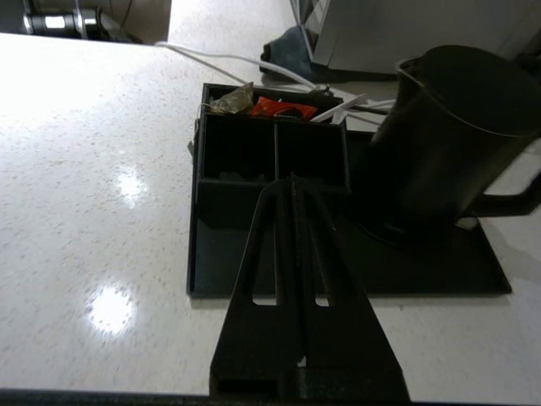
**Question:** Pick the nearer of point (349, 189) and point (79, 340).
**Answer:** point (79, 340)

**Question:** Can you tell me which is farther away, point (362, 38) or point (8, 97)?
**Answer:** point (362, 38)

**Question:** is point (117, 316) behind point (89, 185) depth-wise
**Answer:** nope

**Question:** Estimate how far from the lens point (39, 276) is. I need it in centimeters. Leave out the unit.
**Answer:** 33.2

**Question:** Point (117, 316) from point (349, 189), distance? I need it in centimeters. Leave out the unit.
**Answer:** 25.7

